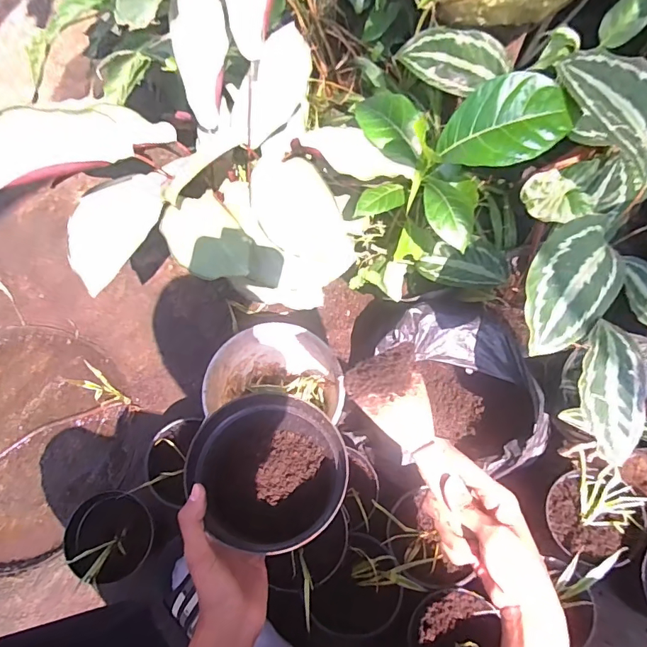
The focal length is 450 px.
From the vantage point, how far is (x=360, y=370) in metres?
0.418

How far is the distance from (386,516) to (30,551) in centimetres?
61.6

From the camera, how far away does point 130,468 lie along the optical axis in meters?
0.740

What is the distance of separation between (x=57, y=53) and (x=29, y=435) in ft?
3.007

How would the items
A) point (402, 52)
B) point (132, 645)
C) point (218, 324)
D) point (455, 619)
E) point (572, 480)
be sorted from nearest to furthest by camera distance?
1. point (132, 645)
2. point (455, 619)
3. point (572, 480)
4. point (402, 52)
5. point (218, 324)

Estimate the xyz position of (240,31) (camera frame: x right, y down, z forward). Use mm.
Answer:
(-98, -331, 576)

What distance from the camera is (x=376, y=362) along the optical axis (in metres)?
0.417

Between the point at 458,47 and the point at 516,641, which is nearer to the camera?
the point at 516,641

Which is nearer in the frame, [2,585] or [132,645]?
[132,645]

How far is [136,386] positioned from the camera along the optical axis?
81.2cm

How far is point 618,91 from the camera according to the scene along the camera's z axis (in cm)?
53.1

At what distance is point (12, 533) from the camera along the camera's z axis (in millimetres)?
712

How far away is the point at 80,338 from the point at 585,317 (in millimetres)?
861

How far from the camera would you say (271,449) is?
45.6cm

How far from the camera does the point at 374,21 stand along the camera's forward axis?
0.792m

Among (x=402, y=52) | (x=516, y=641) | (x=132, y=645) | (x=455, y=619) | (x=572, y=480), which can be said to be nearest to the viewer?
(x=516, y=641)

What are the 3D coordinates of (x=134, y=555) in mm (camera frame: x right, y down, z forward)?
(-275, 338, 593)

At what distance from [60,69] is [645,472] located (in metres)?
1.508

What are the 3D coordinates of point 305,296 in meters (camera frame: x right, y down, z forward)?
(-0.028, -0.032, 0.655)

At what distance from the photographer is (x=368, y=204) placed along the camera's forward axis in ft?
1.983

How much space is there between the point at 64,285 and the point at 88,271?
0.443 metres

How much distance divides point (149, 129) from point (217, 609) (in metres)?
0.557

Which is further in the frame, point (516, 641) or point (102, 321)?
point (102, 321)
